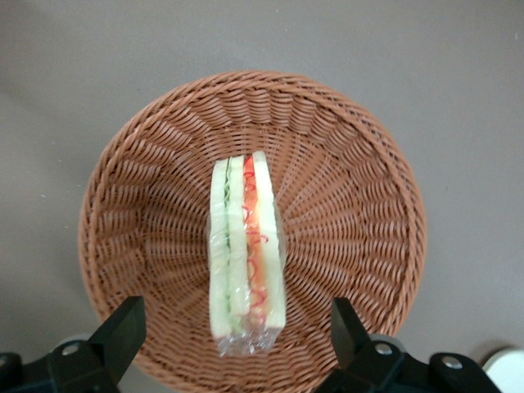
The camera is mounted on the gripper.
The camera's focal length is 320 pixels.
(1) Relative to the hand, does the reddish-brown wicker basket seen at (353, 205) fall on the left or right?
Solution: right
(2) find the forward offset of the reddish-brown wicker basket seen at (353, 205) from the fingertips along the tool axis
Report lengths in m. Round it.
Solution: 0.15
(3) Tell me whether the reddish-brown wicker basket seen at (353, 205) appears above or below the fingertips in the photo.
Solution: above
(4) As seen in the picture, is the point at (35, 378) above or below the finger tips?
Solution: below
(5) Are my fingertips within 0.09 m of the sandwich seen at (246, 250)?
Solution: yes
